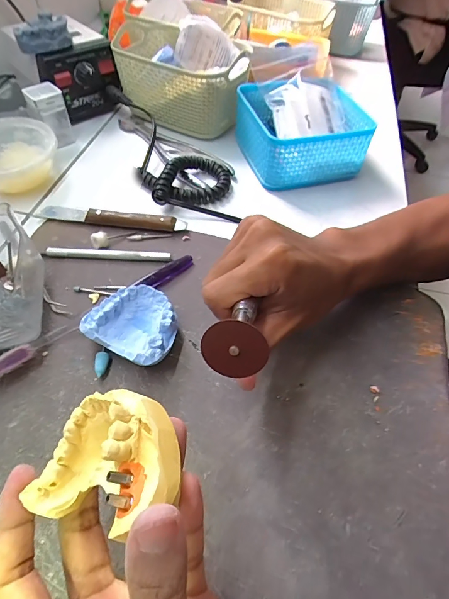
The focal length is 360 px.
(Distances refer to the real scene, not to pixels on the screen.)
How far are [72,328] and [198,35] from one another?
1.366ft

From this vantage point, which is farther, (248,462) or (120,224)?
(120,224)

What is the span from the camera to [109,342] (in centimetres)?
26.8

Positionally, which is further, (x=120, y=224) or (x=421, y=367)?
(x=120, y=224)

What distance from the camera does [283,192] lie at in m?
0.414

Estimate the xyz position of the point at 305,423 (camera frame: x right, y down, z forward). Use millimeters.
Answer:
(58, 88, 255)

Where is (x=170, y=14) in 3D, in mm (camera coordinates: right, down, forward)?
(-82, -434, 543)

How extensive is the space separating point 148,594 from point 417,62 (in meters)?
1.863

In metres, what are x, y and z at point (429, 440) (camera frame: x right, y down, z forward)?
(0.144, 0.099, 0.250)

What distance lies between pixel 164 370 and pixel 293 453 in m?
0.110

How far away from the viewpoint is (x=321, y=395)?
0.267 metres

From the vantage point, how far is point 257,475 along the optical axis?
9.15 inches

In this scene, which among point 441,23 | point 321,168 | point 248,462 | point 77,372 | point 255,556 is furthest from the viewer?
point 441,23

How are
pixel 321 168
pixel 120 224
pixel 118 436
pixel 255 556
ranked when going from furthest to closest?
pixel 321 168
pixel 120 224
pixel 255 556
pixel 118 436

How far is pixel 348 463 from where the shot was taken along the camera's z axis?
0.789 feet

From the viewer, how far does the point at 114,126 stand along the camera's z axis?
1.571ft

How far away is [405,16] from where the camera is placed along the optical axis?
1255 mm

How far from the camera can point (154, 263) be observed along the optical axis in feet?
1.106

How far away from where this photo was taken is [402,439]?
0.250m

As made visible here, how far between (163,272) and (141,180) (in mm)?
147

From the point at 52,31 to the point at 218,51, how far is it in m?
0.203

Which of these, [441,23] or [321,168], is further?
[441,23]

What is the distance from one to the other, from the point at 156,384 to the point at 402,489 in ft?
0.592
